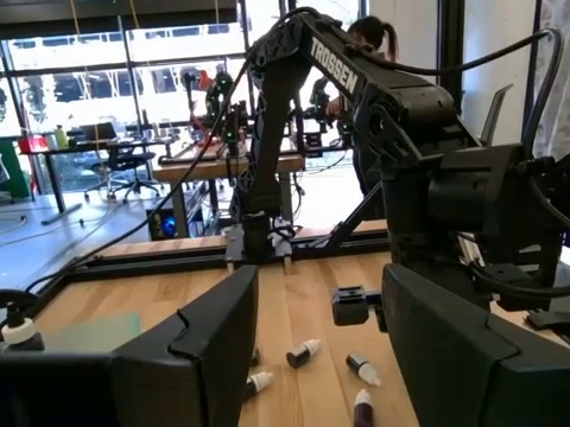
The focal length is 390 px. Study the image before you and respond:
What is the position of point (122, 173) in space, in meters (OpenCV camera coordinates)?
(-1.811, -0.444, 4.305)

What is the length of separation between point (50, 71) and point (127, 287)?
4128 millimetres

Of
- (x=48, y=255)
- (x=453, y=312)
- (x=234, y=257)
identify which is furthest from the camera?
(x=48, y=255)

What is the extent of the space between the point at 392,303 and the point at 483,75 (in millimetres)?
3519

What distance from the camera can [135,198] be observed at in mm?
4483

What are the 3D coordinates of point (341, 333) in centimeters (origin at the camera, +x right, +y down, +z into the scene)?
(7.4, 15.8, 50.2)

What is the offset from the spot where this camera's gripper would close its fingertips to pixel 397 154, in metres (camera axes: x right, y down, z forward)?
(0.081, -0.068, 0.204)

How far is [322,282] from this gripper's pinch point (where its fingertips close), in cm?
54.4

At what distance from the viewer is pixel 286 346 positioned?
0.484m

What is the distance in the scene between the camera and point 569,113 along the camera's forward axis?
247.1 cm

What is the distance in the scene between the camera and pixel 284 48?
18.95 inches

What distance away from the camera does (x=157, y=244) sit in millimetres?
837

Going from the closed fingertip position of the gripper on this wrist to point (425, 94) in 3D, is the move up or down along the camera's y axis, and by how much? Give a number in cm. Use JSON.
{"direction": "up", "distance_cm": 12.4}

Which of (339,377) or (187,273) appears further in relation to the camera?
(187,273)

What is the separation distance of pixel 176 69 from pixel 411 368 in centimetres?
420.0

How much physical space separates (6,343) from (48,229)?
392.9 centimetres

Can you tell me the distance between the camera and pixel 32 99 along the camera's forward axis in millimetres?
3917

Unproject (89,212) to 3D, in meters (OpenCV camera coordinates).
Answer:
(-2.132, -0.006, 4.195)

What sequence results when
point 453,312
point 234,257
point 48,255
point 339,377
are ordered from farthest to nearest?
1. point 48,255
2. point 234,257
3. point 339,377
4. point 453,312

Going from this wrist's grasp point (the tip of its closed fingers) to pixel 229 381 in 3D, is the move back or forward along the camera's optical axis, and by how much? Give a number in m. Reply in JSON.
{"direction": "back", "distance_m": 0.034}

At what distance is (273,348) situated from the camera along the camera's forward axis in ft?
1.586

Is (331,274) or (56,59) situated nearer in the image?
(331,274)

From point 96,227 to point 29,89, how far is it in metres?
1.625

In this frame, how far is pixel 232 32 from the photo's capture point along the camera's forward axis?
12.916 feet

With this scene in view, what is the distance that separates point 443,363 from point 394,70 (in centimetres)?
36.7

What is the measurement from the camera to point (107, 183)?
13.926 feet

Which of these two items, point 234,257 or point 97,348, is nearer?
point 97,348
